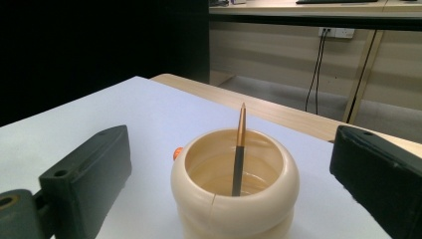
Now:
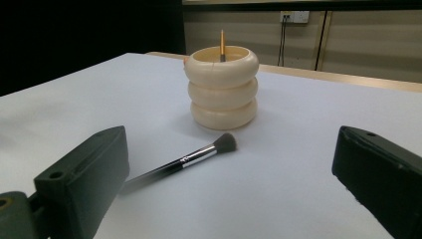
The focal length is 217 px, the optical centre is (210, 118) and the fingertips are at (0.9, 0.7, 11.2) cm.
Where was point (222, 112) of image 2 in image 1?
out of view
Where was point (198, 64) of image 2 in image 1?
[190, 186]
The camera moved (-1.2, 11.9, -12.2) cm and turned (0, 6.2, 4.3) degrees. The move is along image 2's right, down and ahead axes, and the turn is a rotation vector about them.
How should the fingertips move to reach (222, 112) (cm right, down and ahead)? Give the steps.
In image 1: out of view, so can't triangulate
Depth ≈ 29.5 cm
Right of the camera = (x − centre x) × depth / focal length = (222 − 210) × 29.5 / 217 = 1.6 cm
Down from the camera = (y − centre y) × depth / focal length = (112 − 118) × 29.5 / 217 = -0.8 cm
From the fingertips = (right, down, depth) − fingertips = (1.6, -0.8, 29.5) − (0.9, 0.7, 11.2) = (0.7, -1.5, 18.3) cm
Would the fingertips close on that exact spot? no
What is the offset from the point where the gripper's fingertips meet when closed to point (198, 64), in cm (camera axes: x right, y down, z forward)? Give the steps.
In image 1: (190, 186)
Lens distortion: small
Without the rotation = (190, 186) rotated by (0, -6.2, -4.3) degrees = (171, 189)
Disparity in y = 189 − 64 = 125 px
Pixels from centre = 189 − 118 = 71 px
Depth = (focal length × move down − pixels from centre × move ahead) / disparity = (217 × 11.9 − 71 × (-12.2)) / 125 = (2582.3 − (-866.2)) / 125 = 3448.5 / 125 = 27.6 cm
Right of the camera = (x − centre x) × depth / focal length = (198 − 210) × 27.6 / 217 = -1.5 cm
Down from the camera = (y − centre y) × depth / focal length = (64 − 118) × 27.6 / 217 = -6.9 cm
From the fingertips = (right, down, depth) − fingertips = (-1.5, -6.9, 27.6) − (0.9, 0.7, 11.2) = (-2.4, -7.6, 16.4) cm
Would the fingertips close on that exact spot? no
